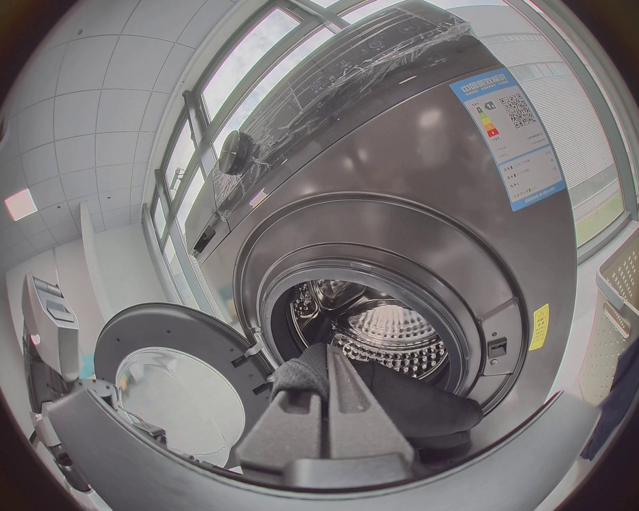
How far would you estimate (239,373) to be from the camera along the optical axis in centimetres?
28.1

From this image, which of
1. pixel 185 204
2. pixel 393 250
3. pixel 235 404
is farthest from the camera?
pixel 185 204

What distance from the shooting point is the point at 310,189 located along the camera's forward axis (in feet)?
0.545

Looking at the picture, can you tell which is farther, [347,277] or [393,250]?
[347,277]

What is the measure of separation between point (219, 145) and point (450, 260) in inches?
75.13

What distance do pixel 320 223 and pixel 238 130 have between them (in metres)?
0.179

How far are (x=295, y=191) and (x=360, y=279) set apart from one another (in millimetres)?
114

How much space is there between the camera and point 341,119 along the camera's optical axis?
12.7 cm

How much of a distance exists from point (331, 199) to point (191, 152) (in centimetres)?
221.0

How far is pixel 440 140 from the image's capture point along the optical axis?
99mm

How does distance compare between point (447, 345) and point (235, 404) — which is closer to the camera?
point (447, 345)

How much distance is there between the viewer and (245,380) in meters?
0.282

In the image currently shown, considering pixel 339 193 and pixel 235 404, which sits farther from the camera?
pixel 235 404

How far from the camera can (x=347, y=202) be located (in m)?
0.156

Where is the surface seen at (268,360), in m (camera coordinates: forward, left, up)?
(0.337, 0.115, -0.236)

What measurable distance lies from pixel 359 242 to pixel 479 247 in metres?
0.109

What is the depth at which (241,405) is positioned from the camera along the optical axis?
0.269 m

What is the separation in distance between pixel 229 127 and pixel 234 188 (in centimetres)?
159.4

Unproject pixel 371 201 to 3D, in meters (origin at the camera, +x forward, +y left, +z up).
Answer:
(0.145, -0.045, 0.047)

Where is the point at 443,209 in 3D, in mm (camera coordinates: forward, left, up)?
(116, -98, 36)

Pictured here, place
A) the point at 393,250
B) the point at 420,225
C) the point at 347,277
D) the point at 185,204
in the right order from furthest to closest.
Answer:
1. the point at 185,204
2. the point at 347,277
3. the point at 393,250
4. the point at 420,225

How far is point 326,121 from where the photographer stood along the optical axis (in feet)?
0.435

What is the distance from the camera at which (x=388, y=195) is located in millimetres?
135
